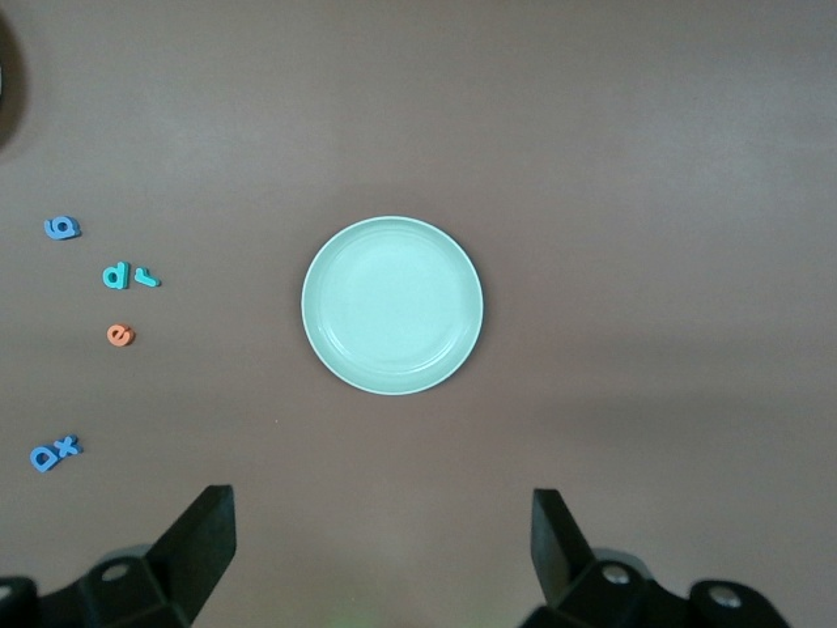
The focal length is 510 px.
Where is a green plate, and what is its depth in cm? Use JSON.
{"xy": [390, 291], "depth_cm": 57.0}
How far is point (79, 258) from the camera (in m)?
0.581
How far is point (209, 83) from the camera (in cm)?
53.9
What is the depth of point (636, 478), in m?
0.608
